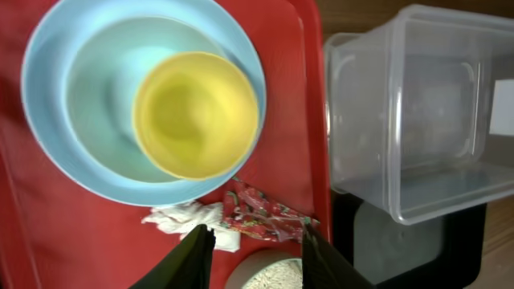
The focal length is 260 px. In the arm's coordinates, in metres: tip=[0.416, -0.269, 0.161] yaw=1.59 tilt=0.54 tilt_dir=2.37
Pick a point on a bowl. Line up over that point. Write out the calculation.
Bowl: pixel (197, 109)
Going straight down, the gripper lands at: (187, 165)
Gap right in the image ~ 0.008 m
Gap up in the image ~ 0.052 m
Image right, in the arm's axes = (cos(yaw), sin(yaw)) = (cos(1.59), sin(1.59)) = (-0.019, 1.000)
Image up, in the arm's axes = (-sin(yaw), cos(yaw)) = (-1.000, -0.019)
Move = gap right * image right + gap up * image up = 0.008 * (-0.019, 1.000) + 0.052 * (-1.000, -0.019) = (-0.052, 0.007) m
New position = tip + move = (0.416, -0.269) + (-0.052, 0.007) = (0.364, -0.262) m
Distance to move = sqrt((-0.052)**2 + 0.007**2) = 0.052 m
Already lined up (within 0.02 m)? 0.052 >= 0.02, so no
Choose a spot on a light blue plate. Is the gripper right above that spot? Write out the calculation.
Light blue plate: pixel (77, 18)
Going straight down, the gripper lands at: (187, 165)
Gap right in the image ~ -0.080 m
Gap up in the image ~ 0.116 m
Image right, in the arm's axes = (cos(yaw), sin(yaw)) = (cos(1.59), sin(1.59)) = (-0.019, 1.000)
Image up, in the arm's axes = (-sin(yaw), cos(yaw)) = (-1.000, -0.019)
Move = gap right * image right + gap up * image up = -0.080 * (-0.019, 1.000) + 0.116 * (-1.000, -0.019) = (-0.114, -0.082) m
New position = tip + move = (0.416, -0.269) + (-0.114, -0.082) = (0.302, -0.351) m
Distance to move = sqrt((-0.114)**2 + (-0.082)**2) = 0.140 m
Lined up (within 0.02 m)? 0.140 >= 0.02, so no
